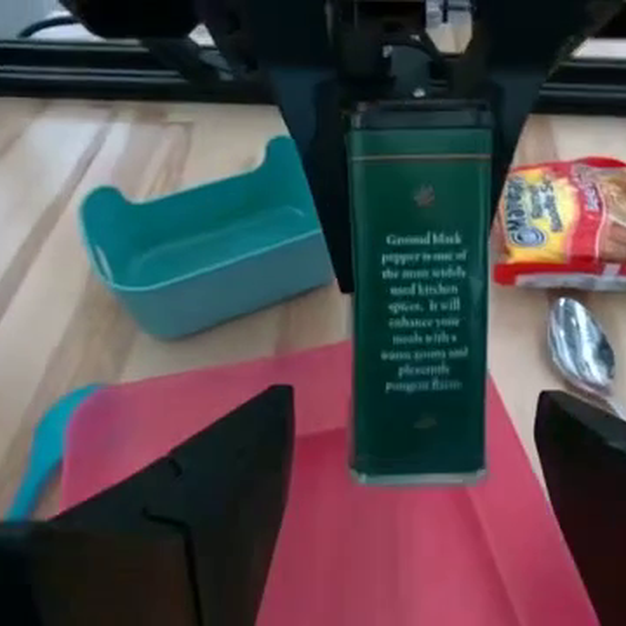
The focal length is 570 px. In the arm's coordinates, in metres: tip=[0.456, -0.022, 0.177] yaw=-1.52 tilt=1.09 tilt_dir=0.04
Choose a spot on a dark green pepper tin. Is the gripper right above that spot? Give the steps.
Dark green pepper tin: pixel (416, 287)
Going straight down, the gripper lands at: (412, 466)
Offset right in the image ≈ -0.001 m
Offset up in the image ≈ 0.026 m
Image right, in the arm's axes = (cos(yaw), sin(yaw)) = (cos(-1.52), sin(-1.52)) = (0.051, -0.999)
Image up, in the arm's axes = (-sin(yaw), cos(yaw)) = (0.999, 0.051)
Move = offset right × image right + offset up × image up = -0.001 × (0.051, -0.999) + 0.026 × (0.999, 0.051) = (0.026, 0.002) m
New position = tip + move = (0.456, -0.022) + (0.026, 0.002) = (0.482, -0.020) m
Distance to move = √(0.026² + 0.002²) = 0.026 m
Lined up (within 0.02 m)? 0.026 ≥ 0.02, so no
